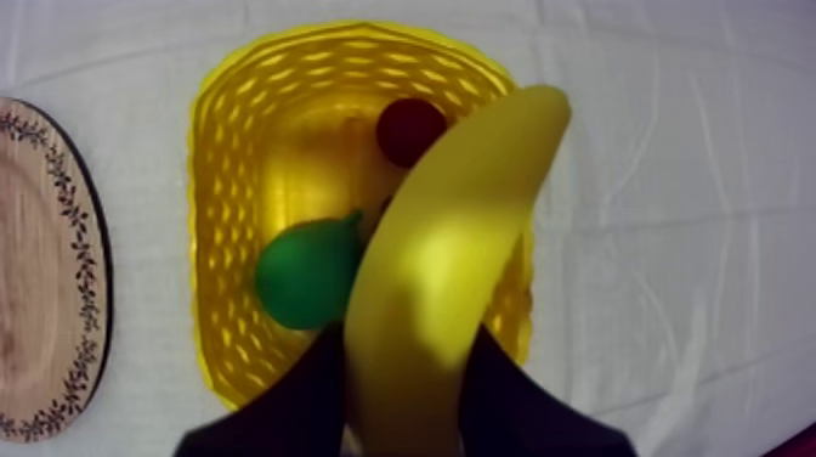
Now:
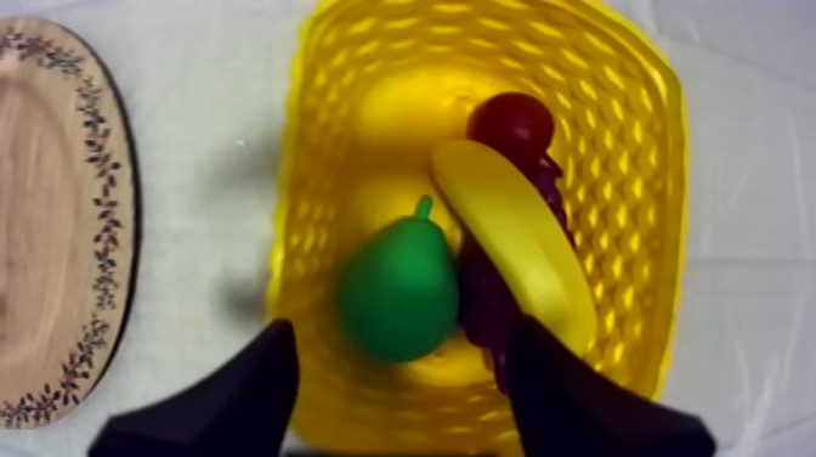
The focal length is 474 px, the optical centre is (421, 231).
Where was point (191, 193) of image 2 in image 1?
[146, 229]
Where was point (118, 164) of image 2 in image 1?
[86, 214]
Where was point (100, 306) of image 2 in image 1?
[87, 329]
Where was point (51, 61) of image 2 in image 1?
[20, 134]
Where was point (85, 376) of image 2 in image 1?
[83, 387]
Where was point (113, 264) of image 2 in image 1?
[93, 294]
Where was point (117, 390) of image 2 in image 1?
[109, 395]
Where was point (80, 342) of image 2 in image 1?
[76, 360]
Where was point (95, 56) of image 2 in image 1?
[55, 126]
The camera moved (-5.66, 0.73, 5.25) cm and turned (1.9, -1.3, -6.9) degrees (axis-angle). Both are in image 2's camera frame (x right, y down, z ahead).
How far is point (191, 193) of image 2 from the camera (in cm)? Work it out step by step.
In image 1: (146, 229)
Lens distortion: too large to triangulate
Estimated depth ~ 25.5 cm
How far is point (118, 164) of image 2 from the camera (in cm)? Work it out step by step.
In image 1: (86, 214)
Lens distortion: too large to triangulate
Estimated depth ~ 23.6 cm
